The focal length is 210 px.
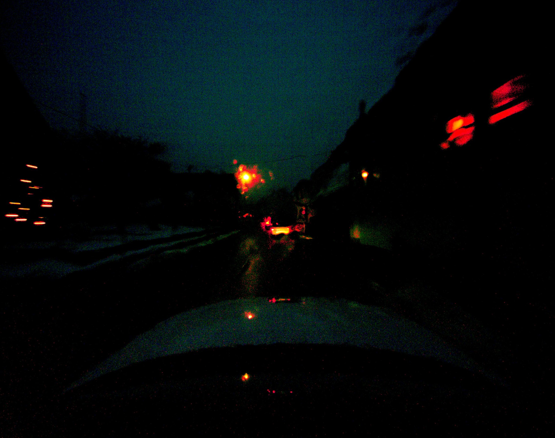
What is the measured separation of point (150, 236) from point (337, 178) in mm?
16741

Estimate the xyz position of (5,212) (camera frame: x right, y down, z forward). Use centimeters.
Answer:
(-1494, -29, 1126)

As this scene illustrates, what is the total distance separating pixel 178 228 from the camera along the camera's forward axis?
834 inches

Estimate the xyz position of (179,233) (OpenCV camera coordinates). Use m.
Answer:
(-7.11, 1.10, 14.53)

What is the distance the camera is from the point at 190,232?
615 inches

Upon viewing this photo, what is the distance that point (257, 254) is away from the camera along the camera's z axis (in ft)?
29.6

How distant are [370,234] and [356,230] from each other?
1.56m

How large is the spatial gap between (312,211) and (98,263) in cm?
1965

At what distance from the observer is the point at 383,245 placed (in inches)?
428

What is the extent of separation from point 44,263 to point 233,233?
16.5m

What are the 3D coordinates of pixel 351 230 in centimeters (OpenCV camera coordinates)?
(481, 88, 1417)

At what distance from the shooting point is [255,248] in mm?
10781

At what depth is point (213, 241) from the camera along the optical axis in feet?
47.5

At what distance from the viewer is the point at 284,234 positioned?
17.3 m

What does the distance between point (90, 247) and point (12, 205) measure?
6495 mm

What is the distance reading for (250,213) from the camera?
7396 centimetres

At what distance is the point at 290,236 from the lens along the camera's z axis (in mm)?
17410
